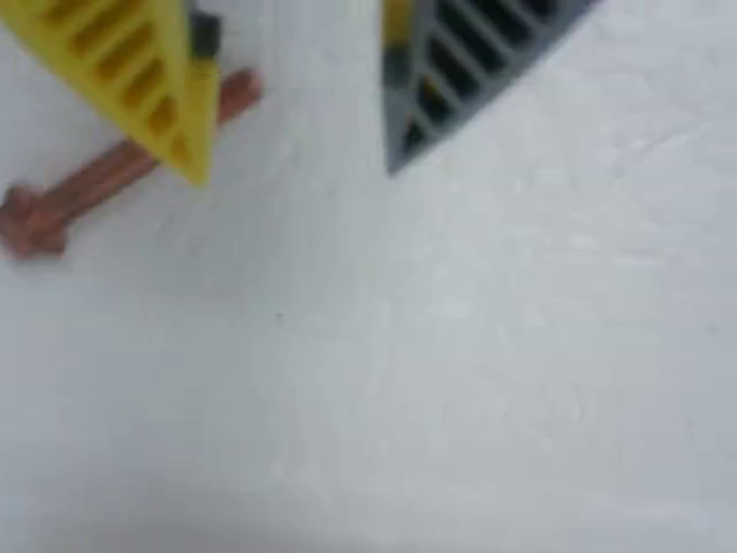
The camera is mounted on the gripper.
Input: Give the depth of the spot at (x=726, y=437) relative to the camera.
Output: 0.207 meters
